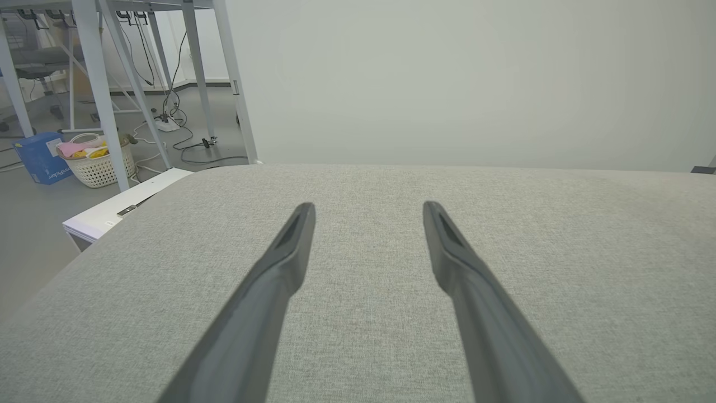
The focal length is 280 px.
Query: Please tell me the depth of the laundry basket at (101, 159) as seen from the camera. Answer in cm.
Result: 112.0 cm.
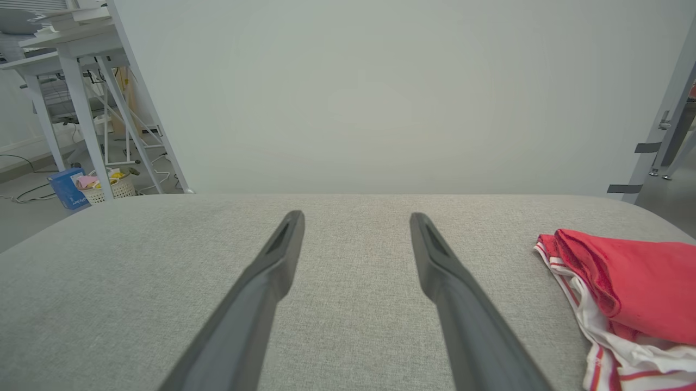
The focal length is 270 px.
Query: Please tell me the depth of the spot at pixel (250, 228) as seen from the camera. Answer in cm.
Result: 39.1 cm.
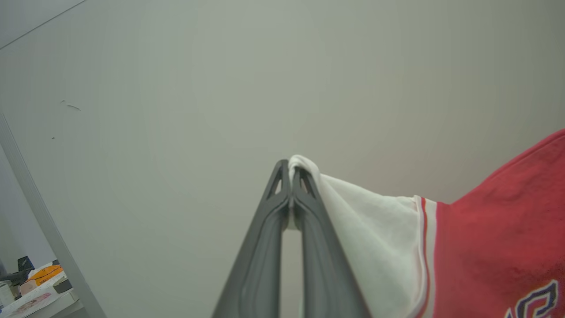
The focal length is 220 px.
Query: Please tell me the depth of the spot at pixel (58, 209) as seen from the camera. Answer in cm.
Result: 42.7 cm.
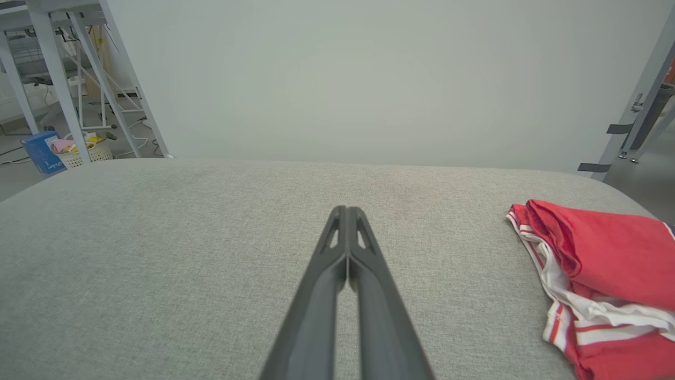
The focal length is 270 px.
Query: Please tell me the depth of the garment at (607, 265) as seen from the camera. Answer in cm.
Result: 21.0 cm.
